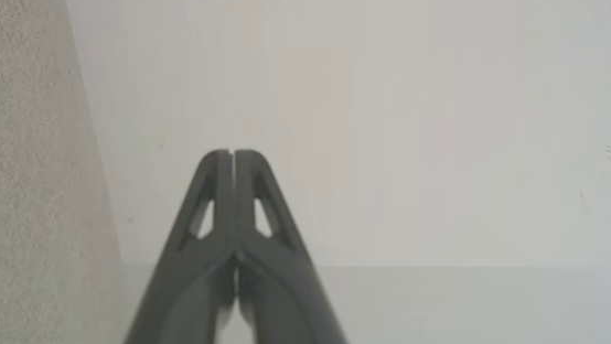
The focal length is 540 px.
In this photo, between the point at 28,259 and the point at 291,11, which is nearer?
the point at 28,259

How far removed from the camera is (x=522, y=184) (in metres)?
0.557

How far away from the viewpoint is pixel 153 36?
0.445 m

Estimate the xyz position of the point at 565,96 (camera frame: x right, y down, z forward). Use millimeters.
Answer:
(229, -68, 501)

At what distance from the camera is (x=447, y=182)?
1.808ft

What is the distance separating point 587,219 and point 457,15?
275mm

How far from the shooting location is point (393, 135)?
51.6cm

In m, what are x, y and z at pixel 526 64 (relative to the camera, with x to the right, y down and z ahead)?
(0.189, -0.093, 0.480)

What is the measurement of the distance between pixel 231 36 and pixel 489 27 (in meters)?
0.216

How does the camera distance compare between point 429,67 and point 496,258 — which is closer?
point 429,67

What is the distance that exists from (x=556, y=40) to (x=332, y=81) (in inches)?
7.45

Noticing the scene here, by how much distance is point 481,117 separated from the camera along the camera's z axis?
50.9 cm

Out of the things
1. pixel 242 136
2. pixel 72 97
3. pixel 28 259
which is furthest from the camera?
pixel 242 136

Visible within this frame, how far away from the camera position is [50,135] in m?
0.341

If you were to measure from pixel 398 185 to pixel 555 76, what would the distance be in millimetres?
170

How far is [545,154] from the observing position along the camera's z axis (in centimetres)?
53.7

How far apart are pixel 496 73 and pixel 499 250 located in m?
0.213

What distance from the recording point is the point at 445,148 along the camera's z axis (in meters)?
0.527

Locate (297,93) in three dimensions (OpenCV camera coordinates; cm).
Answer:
(-0.8, -7.1, 48.5)

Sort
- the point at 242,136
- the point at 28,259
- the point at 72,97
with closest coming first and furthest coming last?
the point at 28,259 < the point at 72,97 < the point at 242,136

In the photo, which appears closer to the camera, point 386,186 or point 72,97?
point 72,97

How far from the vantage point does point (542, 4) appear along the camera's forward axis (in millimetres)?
449

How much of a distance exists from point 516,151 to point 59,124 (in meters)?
0.408
